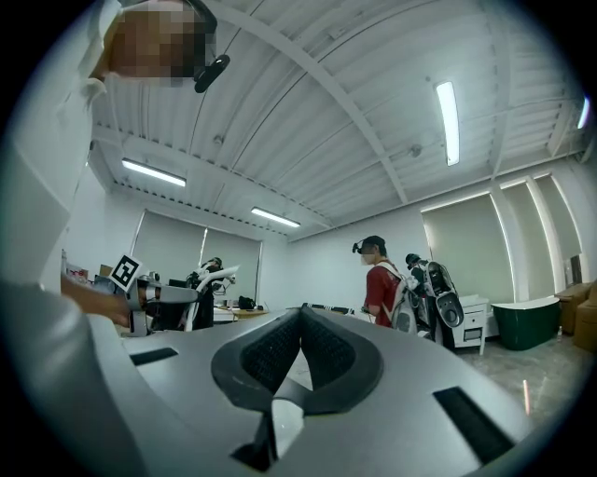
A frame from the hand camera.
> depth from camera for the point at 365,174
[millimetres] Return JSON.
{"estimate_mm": 2115}
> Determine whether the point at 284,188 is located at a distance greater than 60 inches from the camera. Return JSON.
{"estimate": true}
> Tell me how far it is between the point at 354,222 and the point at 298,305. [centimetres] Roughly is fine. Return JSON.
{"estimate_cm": 297}
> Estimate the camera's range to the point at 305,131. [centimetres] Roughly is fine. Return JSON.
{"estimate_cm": 148}
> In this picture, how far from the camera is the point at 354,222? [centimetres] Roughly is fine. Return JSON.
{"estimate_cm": 347}
